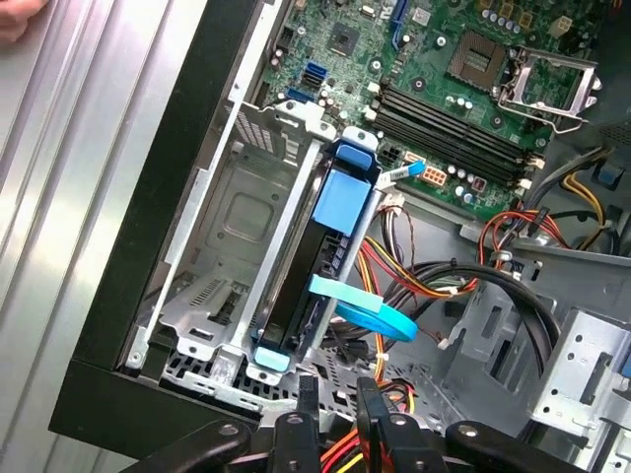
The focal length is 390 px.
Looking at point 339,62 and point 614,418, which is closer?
point 614,418

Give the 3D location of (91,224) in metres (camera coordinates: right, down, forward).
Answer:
(-0.193, -0.015, 0.333)

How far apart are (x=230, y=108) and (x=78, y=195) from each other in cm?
22.8

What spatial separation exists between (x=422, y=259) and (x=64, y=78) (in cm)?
34.3

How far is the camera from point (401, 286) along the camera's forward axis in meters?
0.295

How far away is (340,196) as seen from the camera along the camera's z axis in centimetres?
18.8

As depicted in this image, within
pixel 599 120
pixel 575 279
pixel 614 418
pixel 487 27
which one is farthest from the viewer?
pixel 487 27

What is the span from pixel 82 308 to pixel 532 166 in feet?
1.329

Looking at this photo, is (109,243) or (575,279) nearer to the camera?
(575,279)

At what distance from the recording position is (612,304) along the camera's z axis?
0.218m

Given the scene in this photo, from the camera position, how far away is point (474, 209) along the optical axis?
339mm

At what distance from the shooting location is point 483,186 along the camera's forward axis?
1.084 ft

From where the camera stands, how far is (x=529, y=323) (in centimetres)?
24.9

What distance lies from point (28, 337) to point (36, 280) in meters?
0.052

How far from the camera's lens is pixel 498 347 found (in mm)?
354

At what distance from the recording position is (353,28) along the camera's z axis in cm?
31.9

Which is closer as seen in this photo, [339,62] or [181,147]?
[181,147]

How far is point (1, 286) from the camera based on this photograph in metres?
0.331

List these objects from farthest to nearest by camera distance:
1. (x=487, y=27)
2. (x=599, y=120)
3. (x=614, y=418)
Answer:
1. (x=487, y=27)
2. (x=599, y=120)
3. (x=614, y=418)

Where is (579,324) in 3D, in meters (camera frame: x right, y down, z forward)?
(0.134, 0.042, 0.196)

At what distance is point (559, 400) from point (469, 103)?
0.762 ft

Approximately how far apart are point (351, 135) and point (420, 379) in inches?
9.46

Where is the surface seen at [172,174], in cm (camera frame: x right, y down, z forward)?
(-6.1, -2.8, 16.5)
